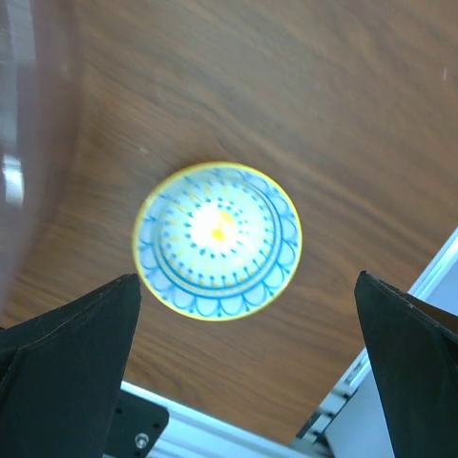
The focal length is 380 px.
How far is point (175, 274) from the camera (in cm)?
30.1
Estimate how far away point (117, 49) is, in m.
0.276
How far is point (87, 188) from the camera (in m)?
0.304
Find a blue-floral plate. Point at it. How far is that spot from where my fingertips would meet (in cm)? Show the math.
Where the fingertips would meet: pixel (246, 280), depth ≈ 14.9 cm
Blue-floral plate: pixel (218, 236), depth ≈ 31.9 cm
Forward = object depth - fingertip depth = 31.9 - 14.9 = 17.0 cm
Right of the fingertips ≈ -2.6 cm
Down from the fingertips ≈ -1.7 cm
Straight-line distance = √(forward² + right² + down²) = √(17.0² + (-2.6)² + (-1.7)²) = 17.3 cm
